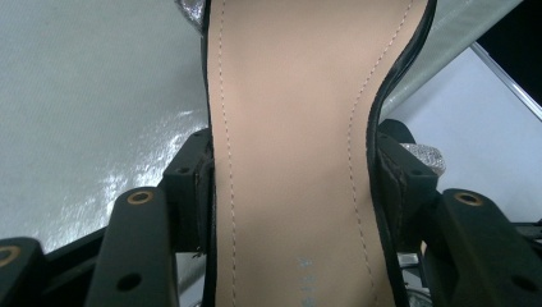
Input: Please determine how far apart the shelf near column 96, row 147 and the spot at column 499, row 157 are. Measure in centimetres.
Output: 53.7
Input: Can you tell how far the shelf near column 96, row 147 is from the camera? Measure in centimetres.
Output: 29.7
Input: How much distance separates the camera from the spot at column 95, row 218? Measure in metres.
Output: 0.280
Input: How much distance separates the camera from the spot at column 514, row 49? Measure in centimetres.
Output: 46.7
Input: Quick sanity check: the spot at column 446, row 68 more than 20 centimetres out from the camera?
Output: Yes
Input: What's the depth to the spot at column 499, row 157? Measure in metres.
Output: 0.405
